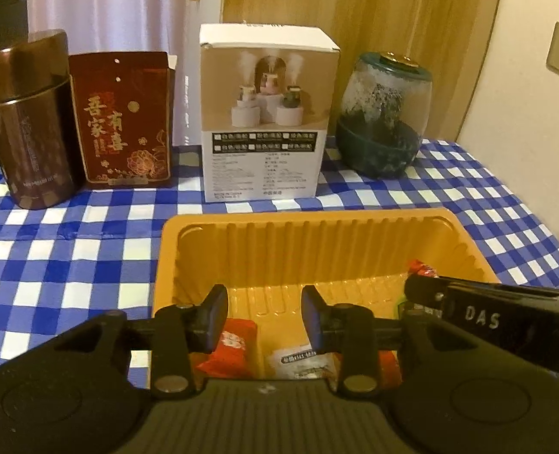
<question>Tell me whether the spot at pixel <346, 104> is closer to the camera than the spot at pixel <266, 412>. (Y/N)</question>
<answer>N</answer>
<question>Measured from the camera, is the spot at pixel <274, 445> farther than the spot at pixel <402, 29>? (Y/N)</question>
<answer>N</answer>
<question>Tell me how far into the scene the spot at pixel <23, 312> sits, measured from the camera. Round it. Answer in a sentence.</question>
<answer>The spot at pixel <23, 312> is at a depth of 0.21 meters.</answer>
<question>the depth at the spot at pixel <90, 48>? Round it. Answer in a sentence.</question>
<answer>The distance between the lens and the spot at pixel <90, 48> is 0.94 meters.</answer>
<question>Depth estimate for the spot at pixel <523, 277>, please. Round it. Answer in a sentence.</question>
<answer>The spot at pixel <523, 277> lies at roughly 0.33 meters from the camera.</answer>
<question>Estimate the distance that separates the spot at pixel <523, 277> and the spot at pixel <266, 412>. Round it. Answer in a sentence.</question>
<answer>The actual distance between the spot at pixel <523, 277> and the spot at pixel <266, 412> is close to 0.43 meters.</answer>
